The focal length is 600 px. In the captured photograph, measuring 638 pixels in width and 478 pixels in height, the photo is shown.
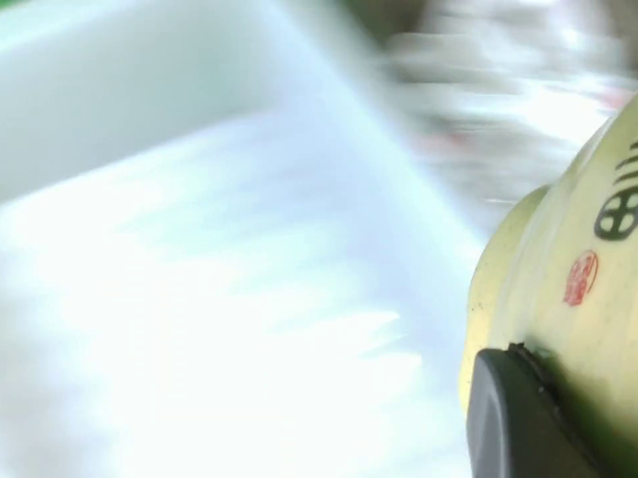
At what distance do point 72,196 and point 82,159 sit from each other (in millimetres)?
33

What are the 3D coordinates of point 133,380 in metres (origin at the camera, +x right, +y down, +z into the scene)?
(-0.135, 0.103, 0.432)

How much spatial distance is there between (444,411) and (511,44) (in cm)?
29.9

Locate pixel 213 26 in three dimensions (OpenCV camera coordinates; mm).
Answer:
(-78, -158, 448)

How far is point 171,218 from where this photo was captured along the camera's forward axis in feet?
1.59

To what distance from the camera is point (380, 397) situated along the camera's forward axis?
17.14 inches

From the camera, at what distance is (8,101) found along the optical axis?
0.43m

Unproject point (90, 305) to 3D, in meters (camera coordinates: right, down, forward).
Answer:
(-0.175, 0.051, 0.455)

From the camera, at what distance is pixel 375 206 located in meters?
0.49

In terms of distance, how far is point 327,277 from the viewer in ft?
1.55

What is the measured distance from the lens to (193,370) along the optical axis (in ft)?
1.44

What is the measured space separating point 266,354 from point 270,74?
0.760 ft

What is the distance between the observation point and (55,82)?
0.43 meters

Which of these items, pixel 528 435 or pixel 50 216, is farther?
pixel 50 216

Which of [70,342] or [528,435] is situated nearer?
[528,435]

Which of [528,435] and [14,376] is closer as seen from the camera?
[528,435]

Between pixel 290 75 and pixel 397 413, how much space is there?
0.929 ft

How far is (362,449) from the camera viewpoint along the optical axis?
42.0cm

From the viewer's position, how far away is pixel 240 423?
1.385 ft

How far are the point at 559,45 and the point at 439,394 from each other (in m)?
0.29

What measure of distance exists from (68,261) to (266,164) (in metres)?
0.18
